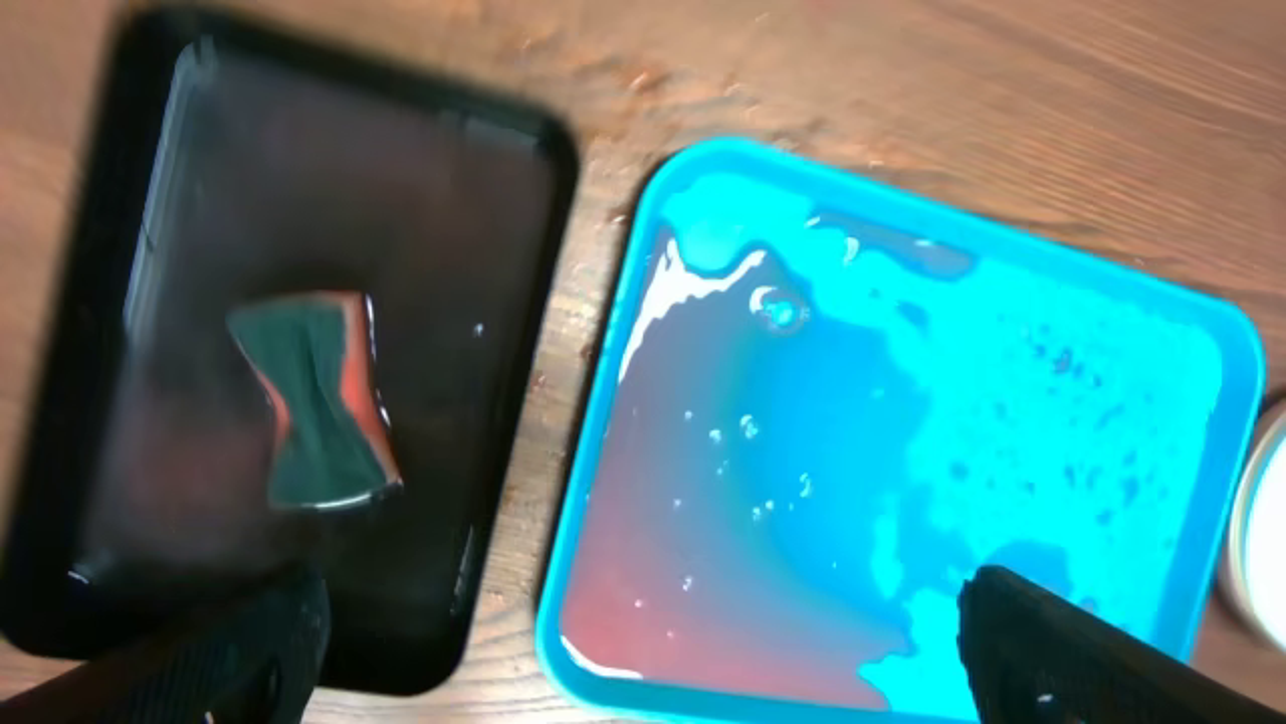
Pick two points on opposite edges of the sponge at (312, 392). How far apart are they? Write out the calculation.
Real size ≈ 9.3 cm
Edge pixels: (296, 296), (333, 508)
Size in pixels = √((333 − 296)² + (508 − 296)²) = 215 px
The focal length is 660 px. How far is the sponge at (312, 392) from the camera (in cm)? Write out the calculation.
Depth = focal length × real size ÷ size in pixels = 660 × 9.3 ÷ 215 = 28.5 cm
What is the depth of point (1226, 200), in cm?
41.3
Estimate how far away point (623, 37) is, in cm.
32.6
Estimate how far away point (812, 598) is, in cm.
37.1
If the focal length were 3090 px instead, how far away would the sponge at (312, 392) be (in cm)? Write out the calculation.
Depth = focal length × real size ÷ size in pixels = 3090 × 9.3 ÷ 215 = 133.7 cm
